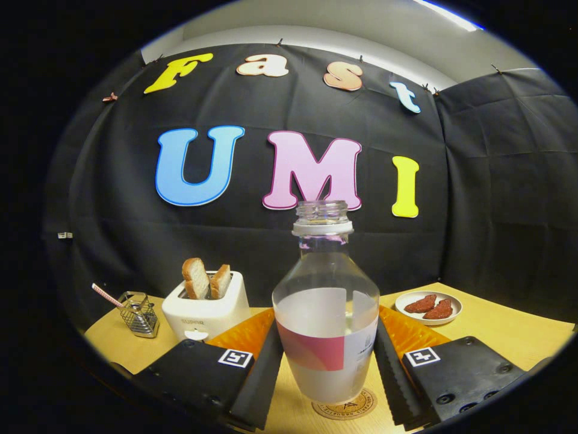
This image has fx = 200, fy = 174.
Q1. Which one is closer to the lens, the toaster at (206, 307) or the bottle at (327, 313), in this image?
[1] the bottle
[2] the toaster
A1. 1

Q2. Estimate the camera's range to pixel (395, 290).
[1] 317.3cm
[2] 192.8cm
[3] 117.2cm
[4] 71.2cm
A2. 4

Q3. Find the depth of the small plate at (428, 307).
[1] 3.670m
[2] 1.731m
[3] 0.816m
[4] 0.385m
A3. 4

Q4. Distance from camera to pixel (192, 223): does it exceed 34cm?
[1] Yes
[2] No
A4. 1

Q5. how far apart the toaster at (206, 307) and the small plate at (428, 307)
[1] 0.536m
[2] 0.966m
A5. 1

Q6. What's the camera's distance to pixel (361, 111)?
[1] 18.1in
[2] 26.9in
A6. 2

